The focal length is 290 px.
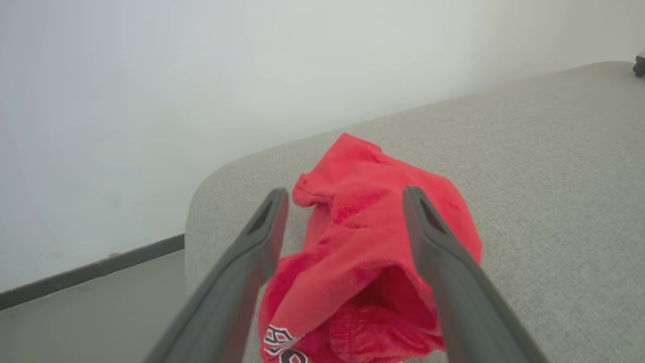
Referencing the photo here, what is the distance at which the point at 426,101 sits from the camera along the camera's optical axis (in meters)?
0.768

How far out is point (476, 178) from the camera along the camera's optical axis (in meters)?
0.311

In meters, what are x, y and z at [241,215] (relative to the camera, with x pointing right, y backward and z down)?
(-0.090, -0.331, 0.039)

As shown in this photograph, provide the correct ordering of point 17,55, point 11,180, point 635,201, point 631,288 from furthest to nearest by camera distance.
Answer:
point 11,180 > point 17,55 > point 635,201 > point 631,288

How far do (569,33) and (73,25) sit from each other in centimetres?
113.9

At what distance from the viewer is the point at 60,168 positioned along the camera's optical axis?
0.584m

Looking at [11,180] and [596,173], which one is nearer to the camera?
[596,173]

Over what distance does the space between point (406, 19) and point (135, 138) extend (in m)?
0.612

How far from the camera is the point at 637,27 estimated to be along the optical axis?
873mm

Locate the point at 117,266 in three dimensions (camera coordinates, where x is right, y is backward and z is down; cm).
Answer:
(-52.3, -73.8, 21.6)

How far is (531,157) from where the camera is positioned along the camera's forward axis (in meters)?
0.333

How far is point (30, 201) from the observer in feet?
1.950

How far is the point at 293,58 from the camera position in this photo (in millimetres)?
617

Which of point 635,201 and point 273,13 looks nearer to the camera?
point 635,201

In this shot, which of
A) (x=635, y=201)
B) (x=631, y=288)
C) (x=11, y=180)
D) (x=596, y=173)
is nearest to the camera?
(x=631, y=288)

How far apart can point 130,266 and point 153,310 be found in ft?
0.529

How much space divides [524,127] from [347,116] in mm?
404

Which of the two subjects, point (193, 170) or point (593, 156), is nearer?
point (593, 156)

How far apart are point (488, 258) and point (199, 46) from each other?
0.572m

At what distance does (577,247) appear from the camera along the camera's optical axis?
0.231m

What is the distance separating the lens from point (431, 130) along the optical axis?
1.350 ft

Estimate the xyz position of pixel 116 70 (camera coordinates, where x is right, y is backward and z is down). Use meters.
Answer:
(-0.360, -0.537, -0.194)

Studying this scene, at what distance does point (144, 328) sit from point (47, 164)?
388mm
